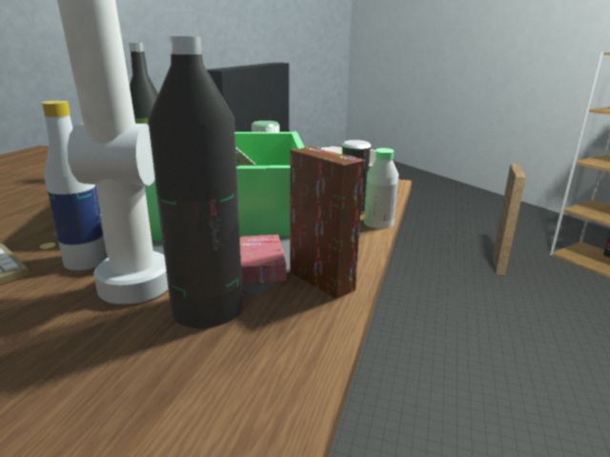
In the depth comparison of pixel x=375, y=248 and pixel x=303, y=320, the closer one is pixel x=303, y=320.
In the depth comparison of pixel x=272, y=148 and the bottle at x=71, y=197, the closer one is the bottle at x=71, y=197.
In the depth comparison of pixel x=224, y=436 and pixel x=181, y=151, the closer one is pixel x=224, y=436.
In the depth comparison of pixel x=122, y=109 and pixel x=591, y=359, the closer one is pixel x=122, y=109.
In camera coordinates, the box at x=325, y=218 has a depth of 55 centimeters.
